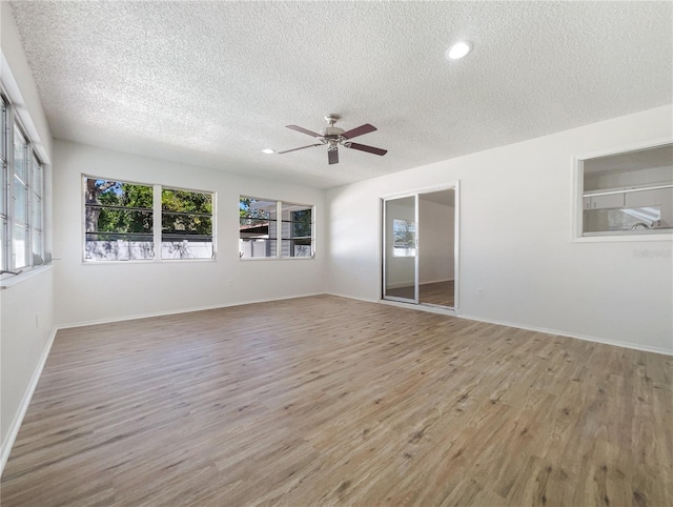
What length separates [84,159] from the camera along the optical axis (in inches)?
168

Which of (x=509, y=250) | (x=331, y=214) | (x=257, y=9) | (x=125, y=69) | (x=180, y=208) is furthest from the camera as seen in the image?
(x=331, y=214)

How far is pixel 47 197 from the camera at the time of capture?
3787mm

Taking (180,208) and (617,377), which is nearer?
(617,377)

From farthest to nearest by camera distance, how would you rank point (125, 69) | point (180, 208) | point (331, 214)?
point (331, 214)
point (180, 208)
point (125, 69)

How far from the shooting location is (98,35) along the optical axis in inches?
80.9

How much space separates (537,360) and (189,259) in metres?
5.41

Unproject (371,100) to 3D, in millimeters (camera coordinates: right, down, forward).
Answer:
(362, -1574, 2949)

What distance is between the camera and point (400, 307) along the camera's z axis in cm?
565

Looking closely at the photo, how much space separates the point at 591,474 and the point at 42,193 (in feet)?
19.2

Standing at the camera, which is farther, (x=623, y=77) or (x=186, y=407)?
(x=623, y=77)

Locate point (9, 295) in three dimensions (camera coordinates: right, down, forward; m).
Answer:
(-1.97, 0.25, 1.73)

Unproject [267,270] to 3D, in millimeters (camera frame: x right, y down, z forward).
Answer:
(-1524, 384, 6344)

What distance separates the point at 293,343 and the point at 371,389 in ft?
4.58

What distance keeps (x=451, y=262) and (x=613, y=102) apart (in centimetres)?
680

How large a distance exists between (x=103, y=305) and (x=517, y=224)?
6.34 m

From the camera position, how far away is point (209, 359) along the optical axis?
9.73ft

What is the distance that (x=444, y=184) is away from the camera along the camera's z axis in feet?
16.5

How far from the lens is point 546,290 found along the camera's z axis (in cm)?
391

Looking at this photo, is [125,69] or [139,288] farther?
[139,288]

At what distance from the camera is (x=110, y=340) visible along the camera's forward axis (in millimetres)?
3562

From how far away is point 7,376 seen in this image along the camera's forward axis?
66.6 inches

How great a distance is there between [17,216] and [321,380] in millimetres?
2965
